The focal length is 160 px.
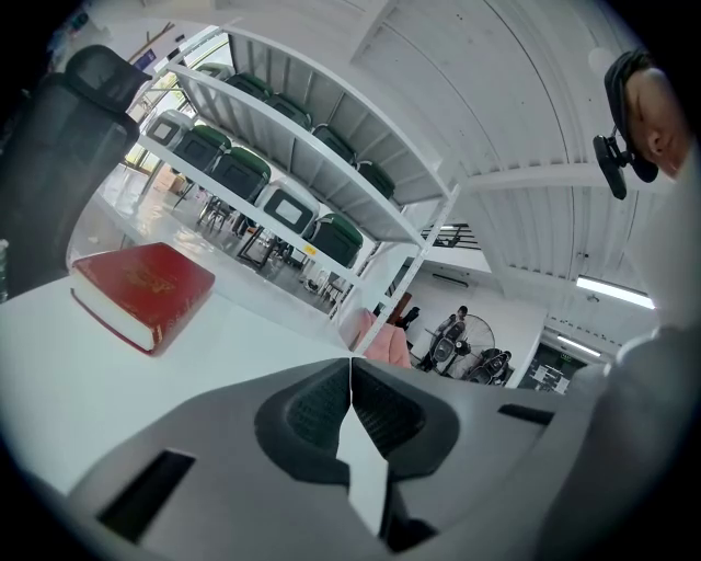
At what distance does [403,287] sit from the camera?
105.3 cm

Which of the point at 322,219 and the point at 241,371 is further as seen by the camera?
the point at 322,219

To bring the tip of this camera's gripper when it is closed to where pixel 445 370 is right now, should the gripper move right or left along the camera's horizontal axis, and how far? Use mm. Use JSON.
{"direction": "right", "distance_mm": 1201}

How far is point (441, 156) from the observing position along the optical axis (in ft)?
5.094

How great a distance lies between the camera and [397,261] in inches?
62.18

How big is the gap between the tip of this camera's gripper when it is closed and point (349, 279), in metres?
0.779

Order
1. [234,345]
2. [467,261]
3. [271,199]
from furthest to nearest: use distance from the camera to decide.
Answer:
[467,261] → [271,199] → [234,345]

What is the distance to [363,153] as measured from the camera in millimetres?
1177

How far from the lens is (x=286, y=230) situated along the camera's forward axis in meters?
0.715

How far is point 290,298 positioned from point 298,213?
769mm

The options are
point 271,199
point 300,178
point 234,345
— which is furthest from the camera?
point 300,178

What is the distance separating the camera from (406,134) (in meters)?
1.454

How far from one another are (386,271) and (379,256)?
15.1 cm

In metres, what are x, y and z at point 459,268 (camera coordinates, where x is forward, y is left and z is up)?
(3.938, -2.849, 0.228)

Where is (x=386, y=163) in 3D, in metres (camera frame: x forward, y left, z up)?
(1.156, -0.273, 0.909)

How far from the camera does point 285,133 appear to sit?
668 mm

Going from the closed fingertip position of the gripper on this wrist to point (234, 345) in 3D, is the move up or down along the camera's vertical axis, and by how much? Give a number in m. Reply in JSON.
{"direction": "down", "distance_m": 0.086}

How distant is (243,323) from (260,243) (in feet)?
13.194

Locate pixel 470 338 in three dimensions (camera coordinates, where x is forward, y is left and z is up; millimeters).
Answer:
(1790, -1518, -776)

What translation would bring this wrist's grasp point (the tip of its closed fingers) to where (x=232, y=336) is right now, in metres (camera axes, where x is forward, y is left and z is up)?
(0.191, 0.265, -0.075)

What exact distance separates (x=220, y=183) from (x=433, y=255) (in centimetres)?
501.5

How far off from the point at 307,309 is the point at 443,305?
15.203 ft

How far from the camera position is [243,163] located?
68.2 cm

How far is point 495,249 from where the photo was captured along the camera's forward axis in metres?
2.439

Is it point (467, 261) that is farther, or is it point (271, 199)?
point (467, 261)

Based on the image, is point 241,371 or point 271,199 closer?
point 241,371

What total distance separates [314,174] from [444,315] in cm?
496.1
